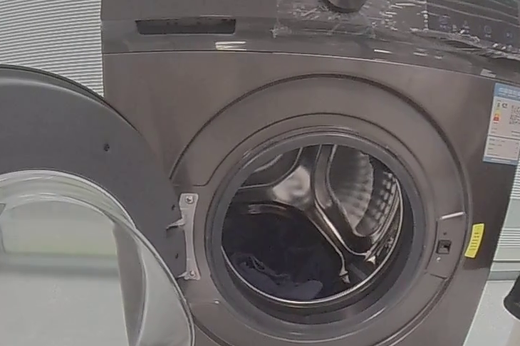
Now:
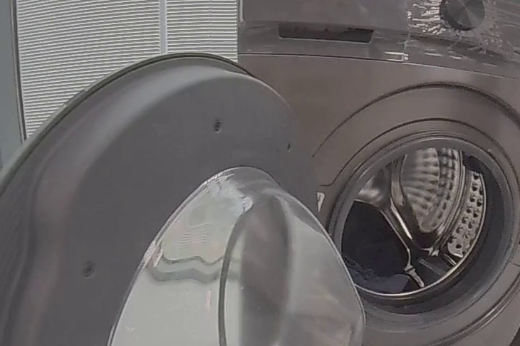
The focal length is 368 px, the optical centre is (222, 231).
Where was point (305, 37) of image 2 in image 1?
[167, 32]
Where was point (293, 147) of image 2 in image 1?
[117, 146]
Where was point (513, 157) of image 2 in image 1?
[421, 155]
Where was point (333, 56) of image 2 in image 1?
[197, 50]
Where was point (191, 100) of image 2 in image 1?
out of view
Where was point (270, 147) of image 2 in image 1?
[72, 149]
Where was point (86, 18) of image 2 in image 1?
[38, 19]
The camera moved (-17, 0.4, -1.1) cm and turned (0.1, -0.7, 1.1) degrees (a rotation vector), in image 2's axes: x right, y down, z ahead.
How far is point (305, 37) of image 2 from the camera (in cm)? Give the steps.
In image 1: (167, 32)
Lens distortion: too large to triangulate
Estimated depth ≈ 42.2 cm
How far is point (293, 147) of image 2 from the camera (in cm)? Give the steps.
In image 1: (117, 146)
Lens distortion: small
With the camera's turn undone = (117, 146) rotated by (-0.1, 0.7, -1.1) degrees = (120, 149)
Parallax in x = 120 - 293 = -173 px
Pixels from centre = 120 - 222 = -102 px
Depth = (focal length × move right - pixels from centre × move ahead) / parallax = (368 × (-17) - (-102) × (-1.1)) / (-173) = (-6256 - 112.2) / (-173) = -6368.2 / (-173) = 36.8 cm
